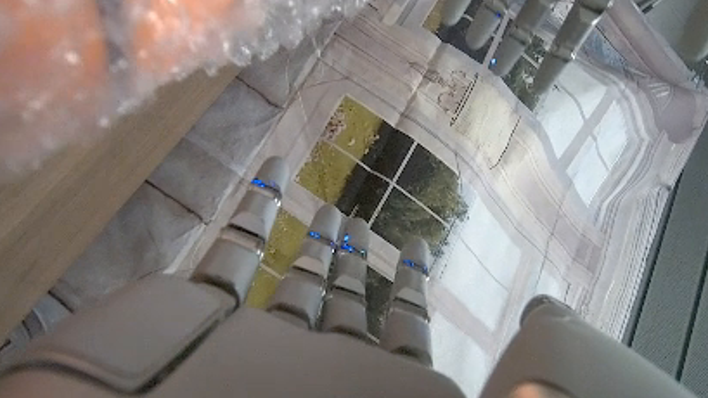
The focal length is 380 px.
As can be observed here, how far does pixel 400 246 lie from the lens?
0.55m

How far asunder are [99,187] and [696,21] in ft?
1.57

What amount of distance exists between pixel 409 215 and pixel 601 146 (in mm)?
494

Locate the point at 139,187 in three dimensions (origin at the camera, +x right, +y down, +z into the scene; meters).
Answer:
(-0.274, -0.010, 0.506)

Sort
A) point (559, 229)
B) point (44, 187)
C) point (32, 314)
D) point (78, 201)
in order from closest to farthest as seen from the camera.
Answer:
point (44, 187) → point (78, 201) → point (32, 314) → point (559, 229)

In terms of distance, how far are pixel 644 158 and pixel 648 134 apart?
0.164 ft

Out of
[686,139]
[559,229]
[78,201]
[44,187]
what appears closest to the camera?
[44,187]

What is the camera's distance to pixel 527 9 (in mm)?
248

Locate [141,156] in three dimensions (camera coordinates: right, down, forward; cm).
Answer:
(-23.7, -4.1, 44.5)

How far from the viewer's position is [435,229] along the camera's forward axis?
22.55 inches

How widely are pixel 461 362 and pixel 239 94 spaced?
48.6cm

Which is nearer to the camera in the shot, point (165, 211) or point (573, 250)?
point (165, 211)

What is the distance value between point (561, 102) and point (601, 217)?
257mm

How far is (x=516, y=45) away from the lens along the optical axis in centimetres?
26.2

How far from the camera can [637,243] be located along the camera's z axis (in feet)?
2.66

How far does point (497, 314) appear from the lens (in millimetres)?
623

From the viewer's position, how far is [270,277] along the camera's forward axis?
524 millimetres

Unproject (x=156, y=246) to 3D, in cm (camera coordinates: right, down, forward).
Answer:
(-25.2, 5.9, 49.7)

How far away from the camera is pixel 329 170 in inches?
22.37

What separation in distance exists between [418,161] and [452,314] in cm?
22.0

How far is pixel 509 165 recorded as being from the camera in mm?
666

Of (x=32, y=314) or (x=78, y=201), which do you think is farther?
(x=32, y=314)

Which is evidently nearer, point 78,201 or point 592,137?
point 78,201
